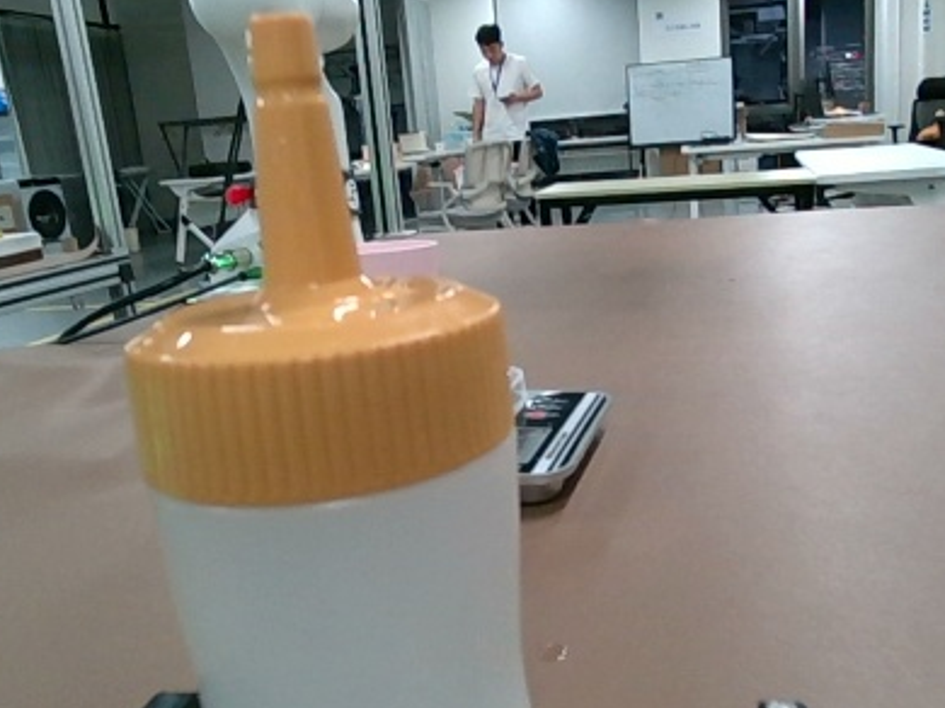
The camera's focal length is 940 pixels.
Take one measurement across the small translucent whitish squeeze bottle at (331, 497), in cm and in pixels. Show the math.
True span: about 5.2 cm
Endpoints: (161, 520), (515, 473)
Span in the image = sqrt((515 - 161)^2 + (520 - 473)^2) = 357 px
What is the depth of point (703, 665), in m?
0.321
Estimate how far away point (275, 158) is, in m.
0.136
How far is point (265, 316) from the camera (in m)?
0.131
